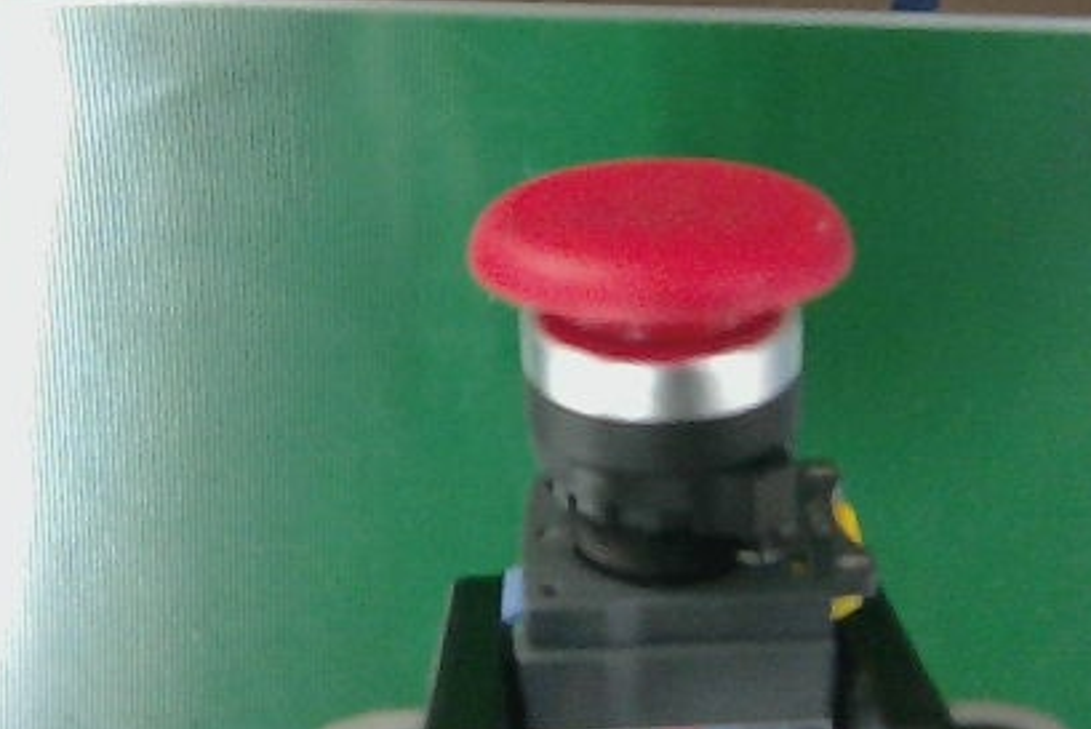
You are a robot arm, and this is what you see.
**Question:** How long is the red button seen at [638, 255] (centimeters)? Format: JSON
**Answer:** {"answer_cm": 4.2}

